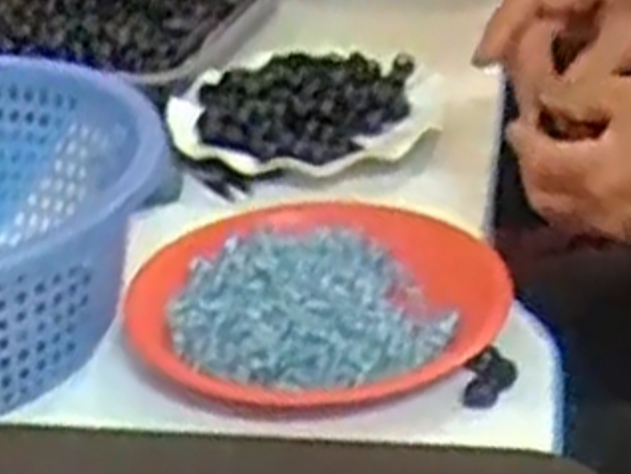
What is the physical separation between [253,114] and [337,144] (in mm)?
59

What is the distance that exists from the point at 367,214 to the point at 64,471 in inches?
14.19

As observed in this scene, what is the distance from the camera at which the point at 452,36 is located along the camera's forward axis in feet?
3.843

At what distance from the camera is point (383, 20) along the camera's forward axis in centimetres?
122.9

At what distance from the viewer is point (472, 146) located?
96.5 cm

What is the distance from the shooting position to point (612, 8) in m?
0.812

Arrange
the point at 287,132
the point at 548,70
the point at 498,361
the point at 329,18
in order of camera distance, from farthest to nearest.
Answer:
the point at 329,18 → the point at 287,132 → the point at 548,70 → the point at 498,361

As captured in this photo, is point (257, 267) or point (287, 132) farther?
point (287, 132)

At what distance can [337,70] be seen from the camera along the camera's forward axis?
1.054 m

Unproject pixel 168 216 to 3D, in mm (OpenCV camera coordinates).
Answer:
(-94, -13, 938)

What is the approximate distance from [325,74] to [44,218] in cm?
25.0

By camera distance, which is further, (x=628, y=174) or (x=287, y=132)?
(x=287, y=132)

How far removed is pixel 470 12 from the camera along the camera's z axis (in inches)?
45.79

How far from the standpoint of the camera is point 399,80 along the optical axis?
1.048 metres

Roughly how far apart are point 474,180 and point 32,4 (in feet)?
1.534

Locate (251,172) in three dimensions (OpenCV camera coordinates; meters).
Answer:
(-0.040, -0.041, 0.930)

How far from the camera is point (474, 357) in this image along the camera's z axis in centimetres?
72.6

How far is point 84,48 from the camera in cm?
105.3

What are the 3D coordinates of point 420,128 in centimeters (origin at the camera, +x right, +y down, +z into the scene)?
(7.1, -7.3, 99.9)

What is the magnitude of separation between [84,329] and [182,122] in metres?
0.312

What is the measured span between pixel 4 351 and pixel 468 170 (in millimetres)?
360

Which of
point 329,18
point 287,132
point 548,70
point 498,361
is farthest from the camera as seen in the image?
point 329,18

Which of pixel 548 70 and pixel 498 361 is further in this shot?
pixel 548 70
